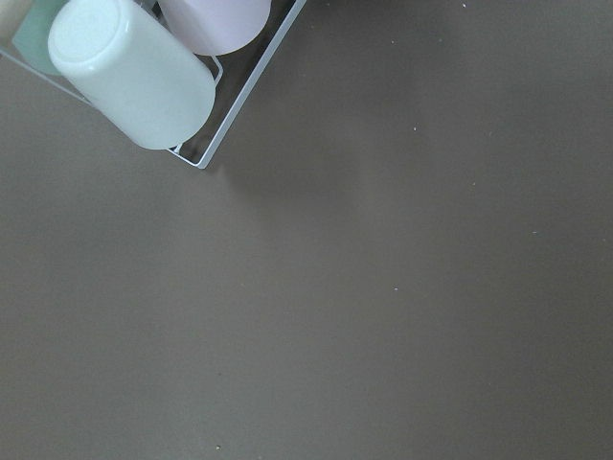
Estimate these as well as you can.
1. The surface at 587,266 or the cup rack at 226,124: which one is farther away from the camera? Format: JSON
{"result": "cup rack at 226,124"}
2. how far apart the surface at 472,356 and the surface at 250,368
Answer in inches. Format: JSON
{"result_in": 7}
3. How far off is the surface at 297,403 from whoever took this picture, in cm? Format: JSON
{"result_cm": 37}
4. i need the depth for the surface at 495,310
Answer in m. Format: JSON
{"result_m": 0.34}
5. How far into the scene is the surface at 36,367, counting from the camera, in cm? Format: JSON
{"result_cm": 41}
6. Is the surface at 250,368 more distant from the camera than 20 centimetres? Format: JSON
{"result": true}
